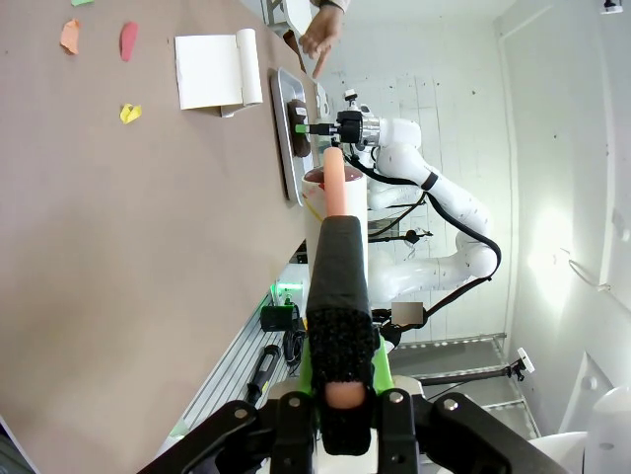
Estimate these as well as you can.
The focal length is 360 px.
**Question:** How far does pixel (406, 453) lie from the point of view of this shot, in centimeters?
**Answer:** It's about 7.3 centimeters away.

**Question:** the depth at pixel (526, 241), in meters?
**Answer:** I'd estimate 3.314 meters.

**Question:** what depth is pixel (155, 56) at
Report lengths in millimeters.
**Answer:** Roughly 351 millimeters.

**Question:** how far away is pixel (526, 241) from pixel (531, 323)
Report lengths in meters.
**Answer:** approx 0.862 meters

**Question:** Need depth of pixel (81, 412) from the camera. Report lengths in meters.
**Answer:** Roughly 0.220 meters from the viewpoint.

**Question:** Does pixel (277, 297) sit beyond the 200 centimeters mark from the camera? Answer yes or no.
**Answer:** No.

